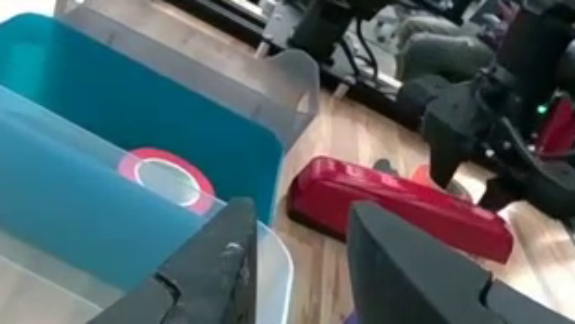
distance from pixel (30, 106) to pixel (433, 199)? Give it in m. Tell me briefly.
Answer: I'd say 0.31 m.
I'd like to know the distance between pixel (337, 108) and pixel (293, 112). Give it in m. Tell me briefly.
Answer: Just about 0.32 m.
Is pixel (335, 289) in excess of 0.7 m from the lens?
Answer: No.
